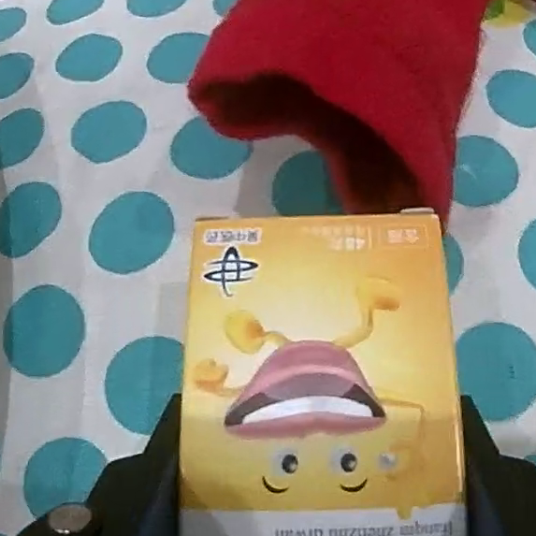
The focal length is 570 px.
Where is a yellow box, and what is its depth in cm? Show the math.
Pixel: (321, 450)
Edges: (180, 442), (460, 433)
Apparent size = sqrt((460 - 180)^2 + (442 - 433)^2) = 280 px
True size: about 4.9 cm
Depth = focal length * true size / apparent size = 570 * 4.9 / 280 = 10.0 cm
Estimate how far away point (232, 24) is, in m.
0.11
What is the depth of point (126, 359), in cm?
13.3
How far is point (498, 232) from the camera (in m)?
0.15
